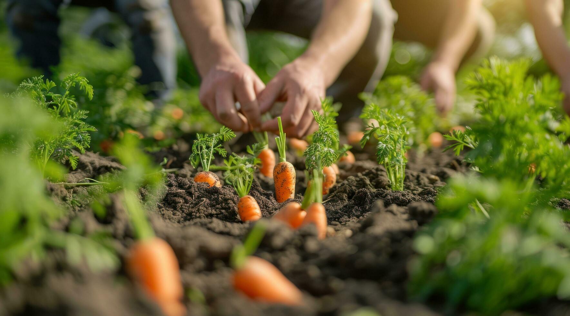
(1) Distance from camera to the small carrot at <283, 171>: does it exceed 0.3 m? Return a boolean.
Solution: true
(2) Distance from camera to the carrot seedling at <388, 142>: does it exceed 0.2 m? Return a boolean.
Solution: true
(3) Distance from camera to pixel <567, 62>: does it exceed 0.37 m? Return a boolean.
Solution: true
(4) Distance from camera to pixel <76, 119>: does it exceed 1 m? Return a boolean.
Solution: false
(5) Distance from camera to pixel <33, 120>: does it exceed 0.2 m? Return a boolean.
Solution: true
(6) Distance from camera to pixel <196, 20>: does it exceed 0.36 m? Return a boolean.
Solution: true
